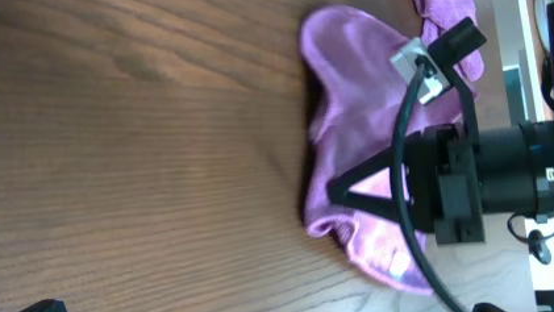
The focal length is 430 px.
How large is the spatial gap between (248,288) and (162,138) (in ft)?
0.378

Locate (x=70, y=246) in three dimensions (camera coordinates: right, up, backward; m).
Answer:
(-0.100, -0.044, -0.200)

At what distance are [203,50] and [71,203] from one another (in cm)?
13.1

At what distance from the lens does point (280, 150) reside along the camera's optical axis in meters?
0.327

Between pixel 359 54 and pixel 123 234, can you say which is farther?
pixel 359 54

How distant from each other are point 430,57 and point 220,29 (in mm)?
139

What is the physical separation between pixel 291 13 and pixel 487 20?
62.8 centimetres

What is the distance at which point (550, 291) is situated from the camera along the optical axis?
149.0 centimetres

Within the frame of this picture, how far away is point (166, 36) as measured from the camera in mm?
261

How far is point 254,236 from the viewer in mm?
294

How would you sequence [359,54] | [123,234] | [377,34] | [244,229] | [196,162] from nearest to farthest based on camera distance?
1. [123,234]
2. [196,162]
3. [244,229]
4. [359,54]
5. [377,34]

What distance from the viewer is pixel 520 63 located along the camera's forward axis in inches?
45.25

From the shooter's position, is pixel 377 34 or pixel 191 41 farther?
pixel 377 34

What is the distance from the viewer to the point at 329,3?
41.0 centimetres

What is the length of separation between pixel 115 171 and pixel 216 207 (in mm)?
72

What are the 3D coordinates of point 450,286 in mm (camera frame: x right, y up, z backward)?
(219, -165, -539)

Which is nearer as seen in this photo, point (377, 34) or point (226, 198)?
point (226, 198)

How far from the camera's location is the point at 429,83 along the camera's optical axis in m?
0.268

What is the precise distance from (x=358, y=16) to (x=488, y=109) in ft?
1.475

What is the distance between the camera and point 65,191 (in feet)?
0.663

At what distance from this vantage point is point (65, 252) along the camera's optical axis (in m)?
0.198

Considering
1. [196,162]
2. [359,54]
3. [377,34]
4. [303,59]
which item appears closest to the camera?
[196,162]

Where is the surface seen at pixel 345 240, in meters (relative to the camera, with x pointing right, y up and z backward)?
(0.057, -0.071, -0.361)
